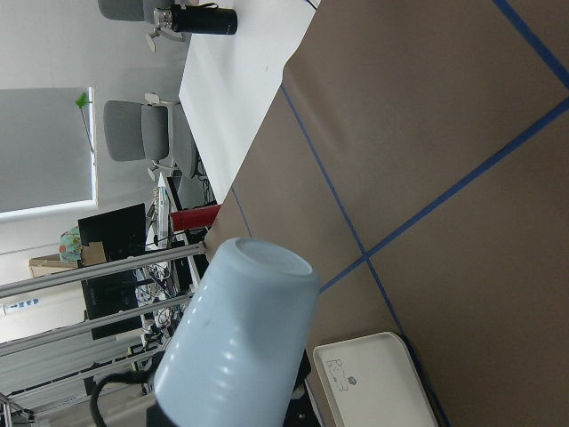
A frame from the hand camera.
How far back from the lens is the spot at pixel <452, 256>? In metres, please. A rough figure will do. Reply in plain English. Roughly 0.56 metres from the viewpoint.
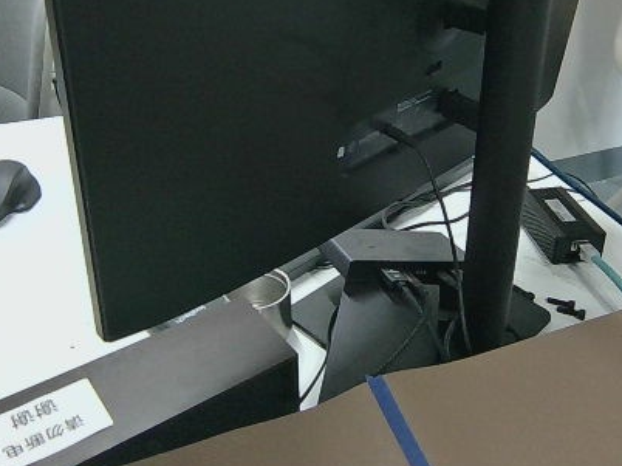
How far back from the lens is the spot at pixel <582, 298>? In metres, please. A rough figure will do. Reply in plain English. Roughly 0.67 metres from the viewpoint.
